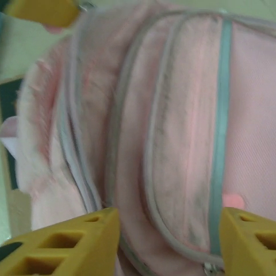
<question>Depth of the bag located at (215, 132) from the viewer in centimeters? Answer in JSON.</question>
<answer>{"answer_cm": 18.0}</answer>
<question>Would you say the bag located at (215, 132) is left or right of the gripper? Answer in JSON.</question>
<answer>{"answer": "right"}</answer>
